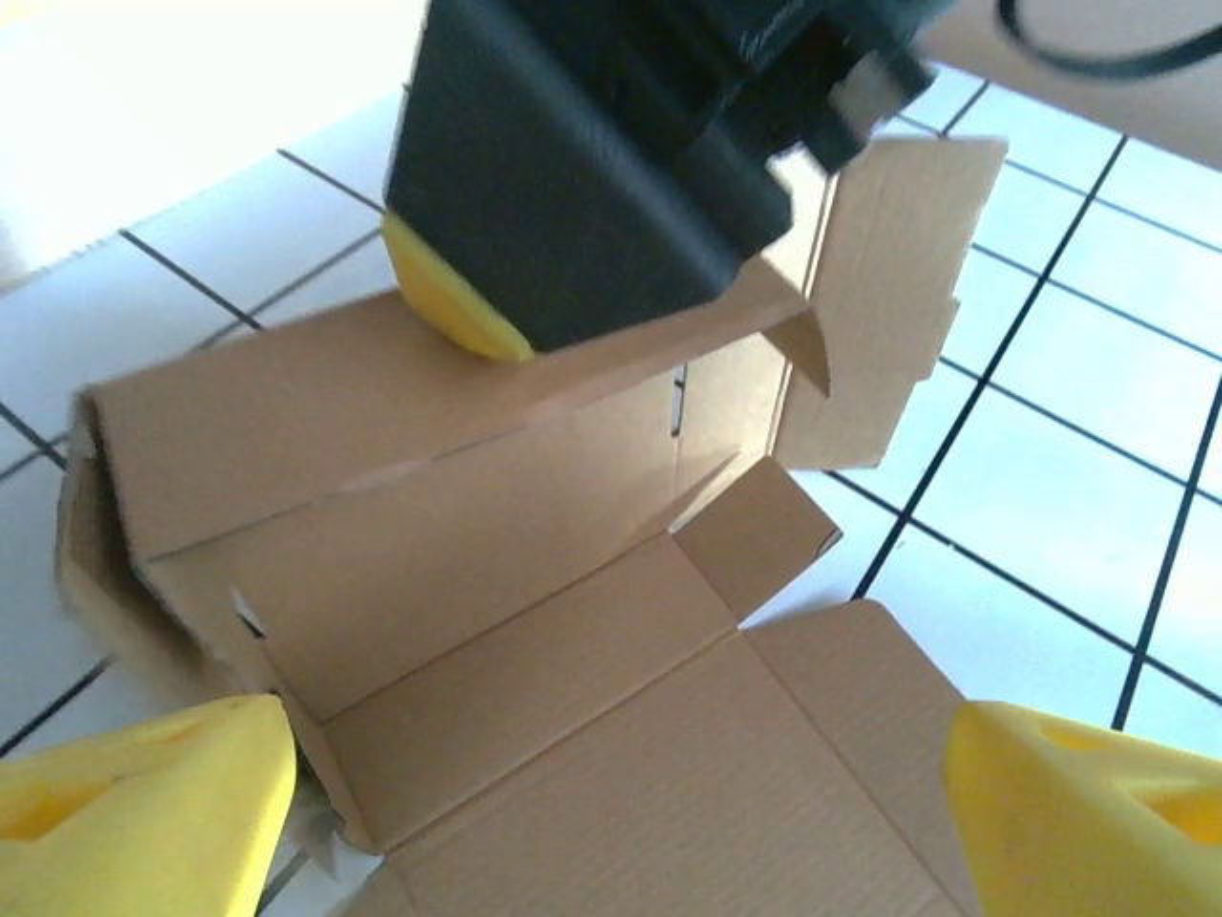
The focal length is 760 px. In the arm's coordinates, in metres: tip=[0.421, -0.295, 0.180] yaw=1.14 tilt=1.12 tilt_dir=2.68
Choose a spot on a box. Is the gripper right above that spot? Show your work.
Box: at (489, 572)
Going straight down, the gripper lands: below the image
Gap right in the image ≈ -0.033 m
Gap up in the image ≈ 0.095 m
Image right, in the arm's axes = (cos(yaw), sin(yaw)) = (cos(1.14), sin(1.14)) = (0.418, 0.909)
Image up, in the arm's axes = (-sin(yaw), cos(yaw)) = (-0.909, 0.418)
Move = gap right * image right + gap up * image up = -0.033 * (0.418, 0.909) + 0.095 * (-0.909, 0.418) = (-0.100, 0.010) m
Goal = tip + move = (0.421, -0.295) + (-0.100, 0.010) = (0.321, -0.285) m
Distance to move = sqrt((-0.100)^2 + 0.010^2) = 0.100 m
Lined up (within 0.02 m)? 0.100 >= 0.02, so no
